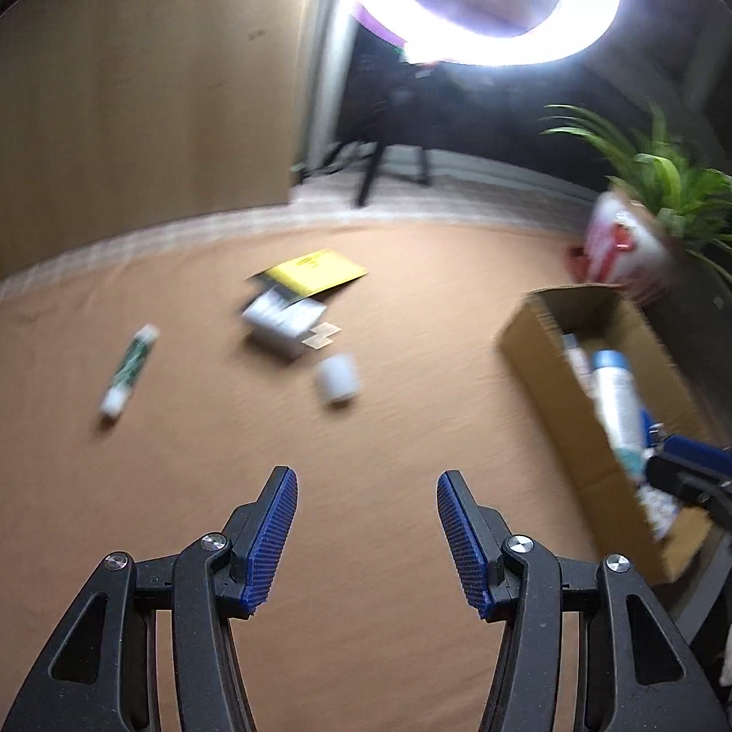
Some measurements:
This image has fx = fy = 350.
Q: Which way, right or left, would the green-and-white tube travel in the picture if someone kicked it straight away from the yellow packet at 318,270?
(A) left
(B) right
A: A
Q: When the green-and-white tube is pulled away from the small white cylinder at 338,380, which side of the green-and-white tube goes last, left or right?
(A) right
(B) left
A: A
